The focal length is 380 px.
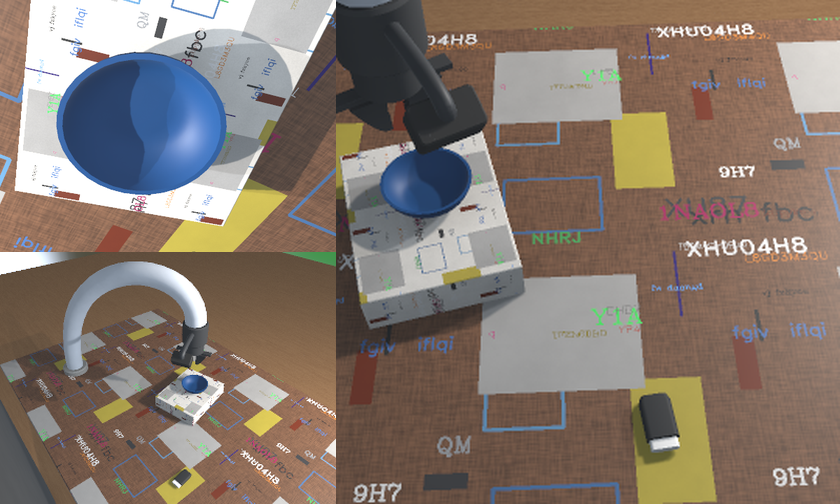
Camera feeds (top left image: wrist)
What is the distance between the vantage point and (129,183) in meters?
0.217

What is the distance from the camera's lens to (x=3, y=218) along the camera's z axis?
0.317 metres

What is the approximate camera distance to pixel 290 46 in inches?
7.79

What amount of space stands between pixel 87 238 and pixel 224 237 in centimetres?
12.3

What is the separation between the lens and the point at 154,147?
0.736 feet

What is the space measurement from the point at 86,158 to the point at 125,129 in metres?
0.028

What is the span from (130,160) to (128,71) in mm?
56

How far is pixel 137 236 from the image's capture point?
1.100 ft

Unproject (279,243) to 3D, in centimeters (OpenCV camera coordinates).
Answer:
(10.3, 10.8, 34.7)

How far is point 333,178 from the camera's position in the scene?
30.5cm

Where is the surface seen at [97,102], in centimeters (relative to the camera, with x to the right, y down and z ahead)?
(-3.9, -1.3, 20.6)

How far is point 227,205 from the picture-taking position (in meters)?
0.261

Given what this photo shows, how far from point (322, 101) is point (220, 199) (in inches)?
3.94

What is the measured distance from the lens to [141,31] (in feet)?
0.627

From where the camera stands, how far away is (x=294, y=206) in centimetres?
32.1

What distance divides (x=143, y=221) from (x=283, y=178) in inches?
4.83

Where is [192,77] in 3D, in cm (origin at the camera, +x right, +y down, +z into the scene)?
(1.2, -2.4, 18.8)
